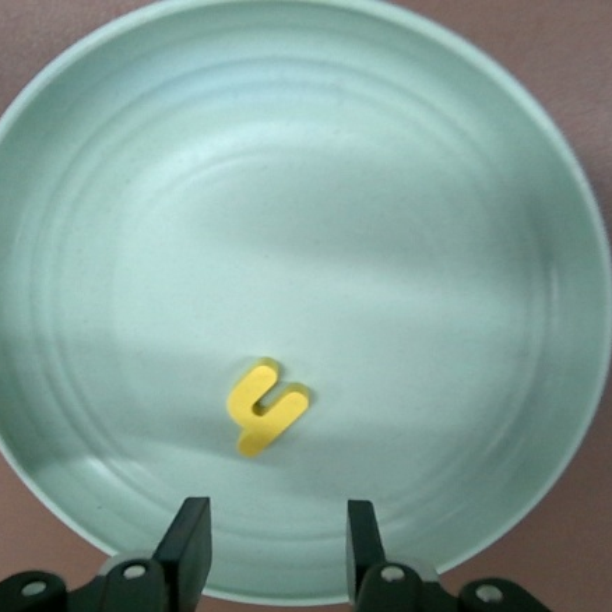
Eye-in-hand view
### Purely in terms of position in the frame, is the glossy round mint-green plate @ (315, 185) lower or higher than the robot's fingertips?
The glossy round mint-green plate @ (315, 185) is higher in the frame.

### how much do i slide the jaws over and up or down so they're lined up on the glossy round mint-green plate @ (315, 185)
Shift 1.1cm right and 11.0cm up.

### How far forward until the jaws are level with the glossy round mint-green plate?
About 1.4cm along the axis.

